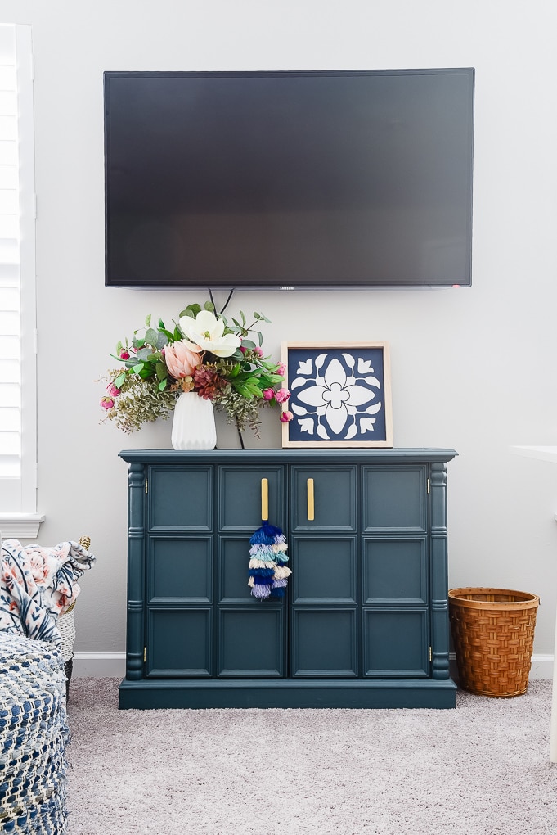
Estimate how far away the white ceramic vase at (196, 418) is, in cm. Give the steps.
Opposite edges: (192, 392), (192, 451)
Actual size ≈ 20.3 cm
Size in the image = 451 - 392 = 59 px
Focal length ≈ 670 px
Distance = focal length · actual size / size in the image = 670 · 20.3 / 59 = 230.5 cm
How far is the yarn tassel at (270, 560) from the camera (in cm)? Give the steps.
Opposite edges: (267, 521), (267, 599)
Actual size ≈ 25.0 cm
Size in the image = 599 - 521 = 78 px
Distance = focal length · actual size / size in the image = 670 · 25.0 / 78 = 214.7 cm
